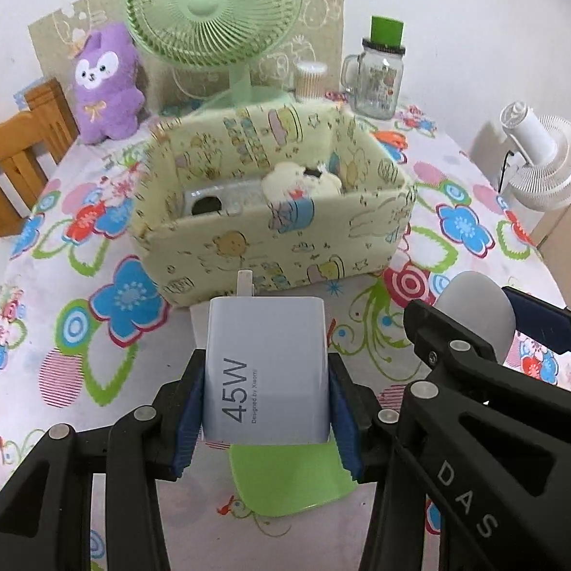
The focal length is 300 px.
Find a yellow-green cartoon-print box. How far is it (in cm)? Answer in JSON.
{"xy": [294, 242], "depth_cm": 19.5}
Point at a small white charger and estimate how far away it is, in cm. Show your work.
Pixel: (267, 347)
Edge pixels: (206, 357), (326, 358)
Span in pixels = √((326 − 206)² + (358 − 357)²) = 120 px
Real span ≈ 4.2 cm
Depth = focal length × real span / span in pixels = 300 × 4.2 / 120 = 10.5 cm
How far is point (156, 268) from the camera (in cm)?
19.0
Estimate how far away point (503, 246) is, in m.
0.27
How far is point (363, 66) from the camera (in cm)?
36.7
